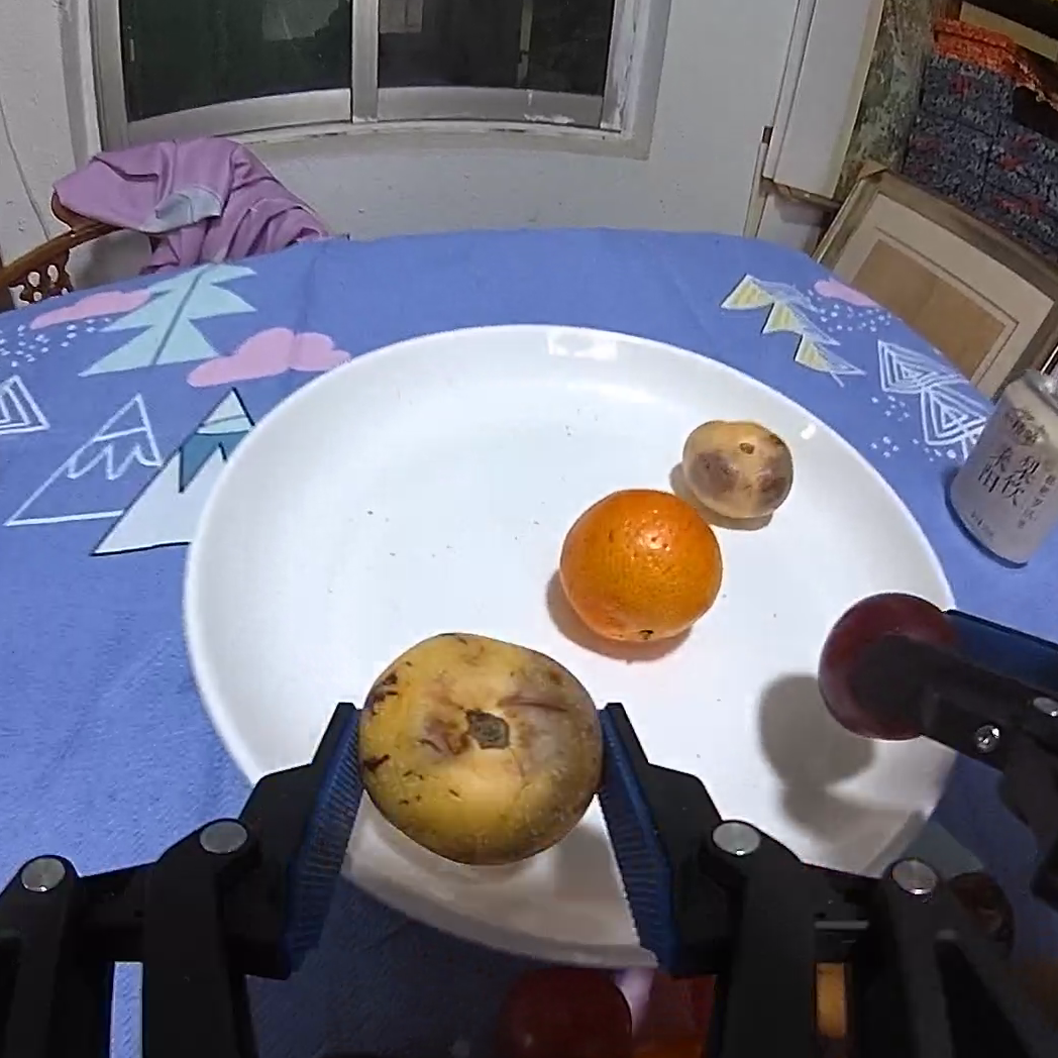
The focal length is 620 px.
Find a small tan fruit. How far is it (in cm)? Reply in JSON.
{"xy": [478, 738], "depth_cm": 9.9}
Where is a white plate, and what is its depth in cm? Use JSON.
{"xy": [405, 501], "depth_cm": 22.8}
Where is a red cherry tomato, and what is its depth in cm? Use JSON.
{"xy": [562, 1021], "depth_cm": 10.2}
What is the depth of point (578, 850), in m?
0.143
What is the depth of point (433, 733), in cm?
9.9
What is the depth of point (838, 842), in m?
0.131
